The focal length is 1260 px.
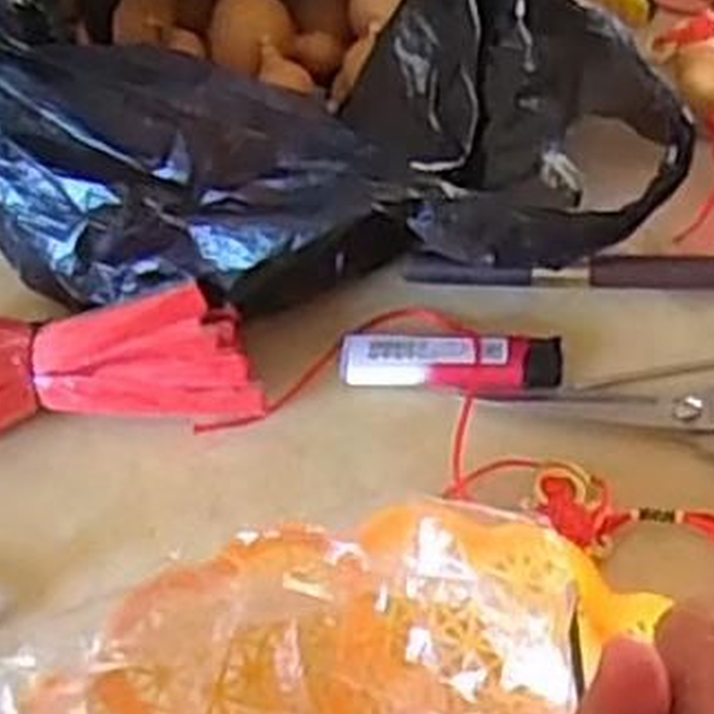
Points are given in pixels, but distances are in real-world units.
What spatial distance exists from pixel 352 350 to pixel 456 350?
39 millimetres

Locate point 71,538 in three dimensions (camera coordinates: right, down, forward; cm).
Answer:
(-9.7, 6.2, 43.5)

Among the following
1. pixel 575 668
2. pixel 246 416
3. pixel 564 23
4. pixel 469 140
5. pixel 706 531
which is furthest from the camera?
pixel 564 23

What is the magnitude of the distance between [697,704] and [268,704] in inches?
7.18

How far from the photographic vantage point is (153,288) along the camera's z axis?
18.29 inches

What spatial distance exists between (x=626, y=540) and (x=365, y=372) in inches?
4.52

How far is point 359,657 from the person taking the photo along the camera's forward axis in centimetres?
36.9

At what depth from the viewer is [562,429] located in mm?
443

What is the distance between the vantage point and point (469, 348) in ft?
1.52

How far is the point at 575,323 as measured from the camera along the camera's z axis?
0.48 metres

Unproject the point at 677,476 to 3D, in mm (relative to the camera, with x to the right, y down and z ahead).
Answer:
(110, 41, 428)

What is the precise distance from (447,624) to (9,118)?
247mm

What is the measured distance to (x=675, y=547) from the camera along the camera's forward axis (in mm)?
405

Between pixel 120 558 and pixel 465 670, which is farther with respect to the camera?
pixel 120 558

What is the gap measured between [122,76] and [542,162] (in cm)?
16.1

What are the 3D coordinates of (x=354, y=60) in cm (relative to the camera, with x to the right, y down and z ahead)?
(-0.1, -12.4, 52.7)

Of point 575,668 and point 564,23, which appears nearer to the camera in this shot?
point 575,668

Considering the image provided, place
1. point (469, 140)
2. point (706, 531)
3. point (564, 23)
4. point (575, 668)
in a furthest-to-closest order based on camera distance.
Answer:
point (564, 23)
point (469, 140)
point (706, 531)
point (575, 668)

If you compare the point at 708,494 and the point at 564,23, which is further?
the point at 564,23

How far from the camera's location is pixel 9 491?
451 mm

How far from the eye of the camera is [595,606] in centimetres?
34.2

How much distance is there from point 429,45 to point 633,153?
10.0 cm

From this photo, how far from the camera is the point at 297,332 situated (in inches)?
19.57
